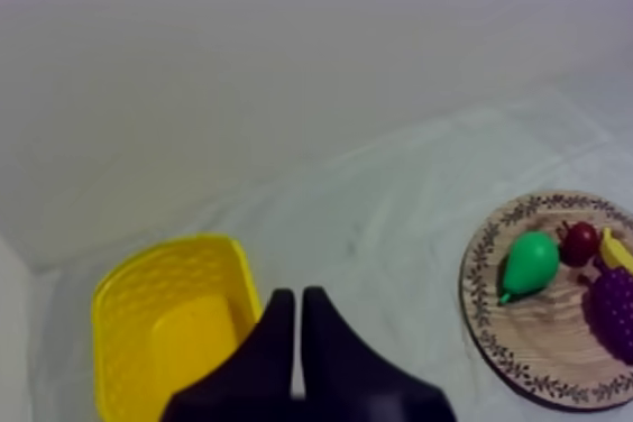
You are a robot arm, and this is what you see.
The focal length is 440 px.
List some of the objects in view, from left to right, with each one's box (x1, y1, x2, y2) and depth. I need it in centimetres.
yellow plastic basket: [92, 235, 262, 422]; 57.7 cm
green toy pear: [499, 231, 560, 304]; 44.6 cm
red toy apple: [559, 221, 600, 267]; 46.0 cm

